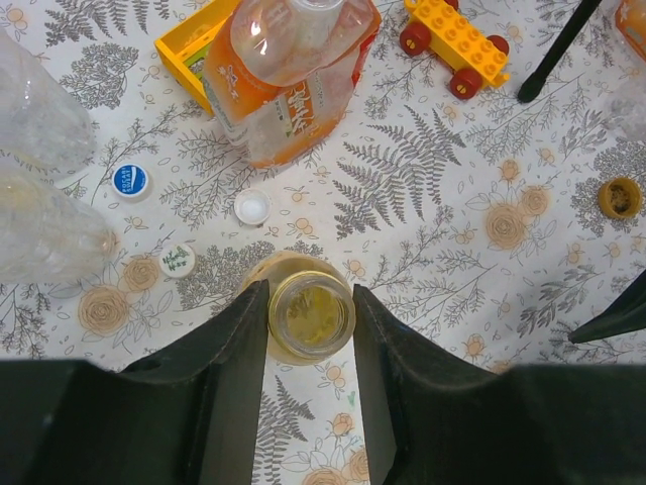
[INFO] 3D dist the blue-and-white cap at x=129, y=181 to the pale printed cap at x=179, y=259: 74 millimeters
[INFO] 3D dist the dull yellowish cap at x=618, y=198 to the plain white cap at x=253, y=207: 365 millimeters
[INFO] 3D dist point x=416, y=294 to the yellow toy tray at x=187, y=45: 295 millimeters
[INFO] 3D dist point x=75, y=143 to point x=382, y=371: 324 millimeters
